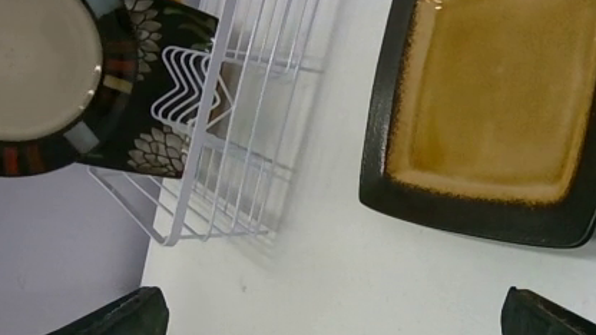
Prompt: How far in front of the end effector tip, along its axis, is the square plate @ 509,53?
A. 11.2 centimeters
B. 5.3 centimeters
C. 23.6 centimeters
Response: C

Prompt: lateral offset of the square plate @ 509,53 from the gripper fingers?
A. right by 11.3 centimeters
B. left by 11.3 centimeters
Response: A

